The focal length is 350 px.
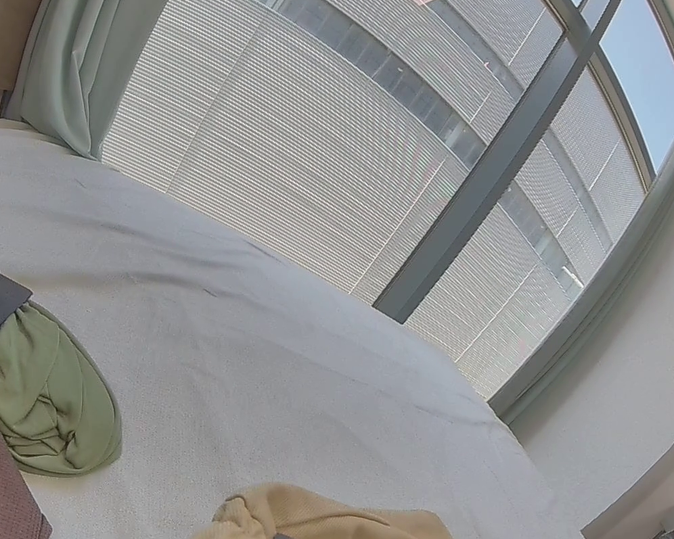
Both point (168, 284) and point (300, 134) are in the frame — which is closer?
point (168, 284)

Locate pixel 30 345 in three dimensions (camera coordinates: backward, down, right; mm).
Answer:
(-181, 43, -211)

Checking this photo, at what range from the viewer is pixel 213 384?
34.1 centimetres

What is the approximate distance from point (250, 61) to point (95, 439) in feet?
3.942

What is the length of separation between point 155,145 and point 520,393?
2.110 metres

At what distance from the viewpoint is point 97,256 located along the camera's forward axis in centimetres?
40.5

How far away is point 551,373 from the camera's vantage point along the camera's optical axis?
6.010 ft

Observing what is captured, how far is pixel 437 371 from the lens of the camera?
1.189m

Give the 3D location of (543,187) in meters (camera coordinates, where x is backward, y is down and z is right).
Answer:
(-1.607, -0.409, 0.962)

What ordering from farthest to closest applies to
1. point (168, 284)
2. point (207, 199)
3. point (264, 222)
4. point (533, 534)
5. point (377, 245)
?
point (377, 245) > point (264, 222) > point (207, 199) > point (533, 534) > point (168, 284)

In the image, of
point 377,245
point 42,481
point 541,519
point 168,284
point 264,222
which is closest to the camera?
point 42,481

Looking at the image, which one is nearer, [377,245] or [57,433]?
[57,433]

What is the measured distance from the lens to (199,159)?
111.9 cm

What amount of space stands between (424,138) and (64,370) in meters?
1.473

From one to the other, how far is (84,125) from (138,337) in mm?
847

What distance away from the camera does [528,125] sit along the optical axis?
4.696ft

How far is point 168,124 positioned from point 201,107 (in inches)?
4.69

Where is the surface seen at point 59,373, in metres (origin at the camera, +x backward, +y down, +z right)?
(-0.183, 0.063, -0.187)

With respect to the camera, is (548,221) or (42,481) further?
(548,221)

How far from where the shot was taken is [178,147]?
42.33 inches

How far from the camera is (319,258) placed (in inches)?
57.01

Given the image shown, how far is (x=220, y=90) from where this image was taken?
3.501 feet

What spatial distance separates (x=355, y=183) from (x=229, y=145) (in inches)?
19.20
